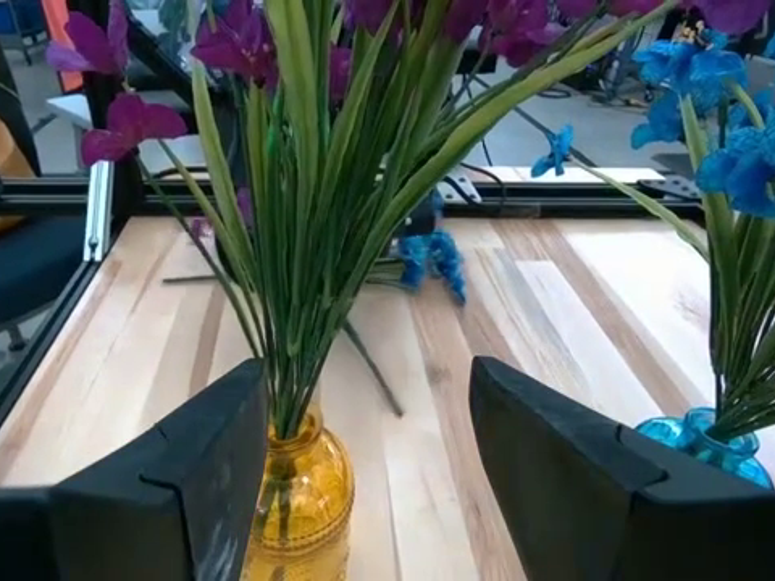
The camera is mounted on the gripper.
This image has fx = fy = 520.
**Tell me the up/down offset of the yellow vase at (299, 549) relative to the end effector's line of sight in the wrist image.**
Down 12.8 cm

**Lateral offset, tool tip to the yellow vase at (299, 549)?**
Left 2.1 cm

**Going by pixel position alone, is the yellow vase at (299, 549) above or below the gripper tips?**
Below

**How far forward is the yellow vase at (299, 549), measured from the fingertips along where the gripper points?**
7.8 cm

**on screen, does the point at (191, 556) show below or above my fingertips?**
Below

